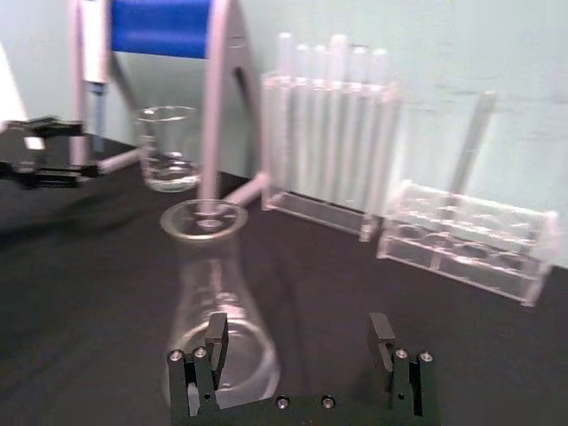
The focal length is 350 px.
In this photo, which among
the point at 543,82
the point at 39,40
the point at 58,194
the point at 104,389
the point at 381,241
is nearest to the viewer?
the point at 104,389

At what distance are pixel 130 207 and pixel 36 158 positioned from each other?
0.537ft

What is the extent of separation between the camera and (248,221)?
0.480m

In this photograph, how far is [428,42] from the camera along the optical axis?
1.230 feet

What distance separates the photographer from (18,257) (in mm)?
406

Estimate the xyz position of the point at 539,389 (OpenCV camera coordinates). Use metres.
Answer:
(0.205, 0.140, 0.276)

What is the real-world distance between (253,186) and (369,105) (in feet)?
0.680

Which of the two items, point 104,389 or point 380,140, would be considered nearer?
point 104,389

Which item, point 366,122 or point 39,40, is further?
point 39,40

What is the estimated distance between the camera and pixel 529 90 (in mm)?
346

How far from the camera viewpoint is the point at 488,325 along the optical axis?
1.076 feet

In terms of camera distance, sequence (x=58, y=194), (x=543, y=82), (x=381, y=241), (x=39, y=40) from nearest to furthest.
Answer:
(x=543, y=82), (x=381, y=241), (x=58, y=194), (x=39, y=40)

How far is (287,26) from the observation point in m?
0.452

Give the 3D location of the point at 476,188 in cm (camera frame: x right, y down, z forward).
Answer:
(23.1, -2.9, 41.4)

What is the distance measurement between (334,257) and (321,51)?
0.235 m

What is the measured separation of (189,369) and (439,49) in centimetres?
39.3

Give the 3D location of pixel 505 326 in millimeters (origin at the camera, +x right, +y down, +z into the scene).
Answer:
(212, 107, 328)

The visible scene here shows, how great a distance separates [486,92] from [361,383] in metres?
0.317

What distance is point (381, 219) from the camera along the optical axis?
0.482 meters

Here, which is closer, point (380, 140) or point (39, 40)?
point (380, 140)

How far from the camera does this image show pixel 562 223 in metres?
0.380

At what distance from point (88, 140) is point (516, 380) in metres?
0.685

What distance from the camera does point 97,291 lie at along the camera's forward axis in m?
0.359
